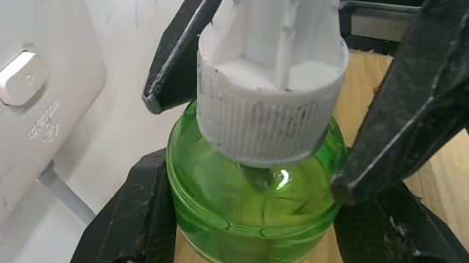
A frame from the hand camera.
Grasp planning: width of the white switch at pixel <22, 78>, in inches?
about 0.5 inches

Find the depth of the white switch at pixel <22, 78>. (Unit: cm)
about 10.6 centimeters

